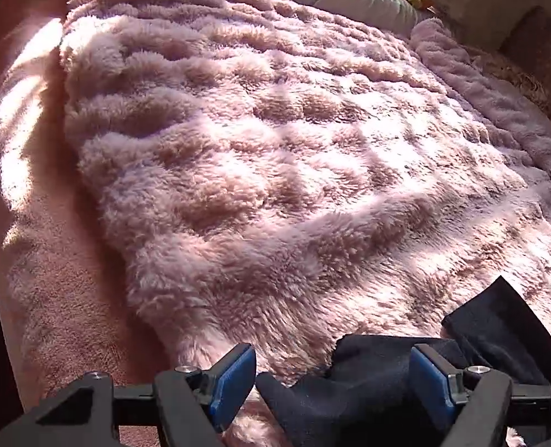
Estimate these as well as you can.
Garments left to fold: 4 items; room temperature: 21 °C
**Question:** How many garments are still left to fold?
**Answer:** 4 items

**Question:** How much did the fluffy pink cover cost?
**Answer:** Can't tell from the photo.

**Question:** Could you figure out which of pixel x=501, y=227 and the shaggy pink blanket at x=275, y=150 is farther away? Tell me briefly.
**Answer:** Pixel x=501, y=227 is further.

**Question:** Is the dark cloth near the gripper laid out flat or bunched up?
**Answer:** The dark cloth looks bunched up and loosely crumpled.

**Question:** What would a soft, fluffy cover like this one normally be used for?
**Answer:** Keeping warm and cozy.

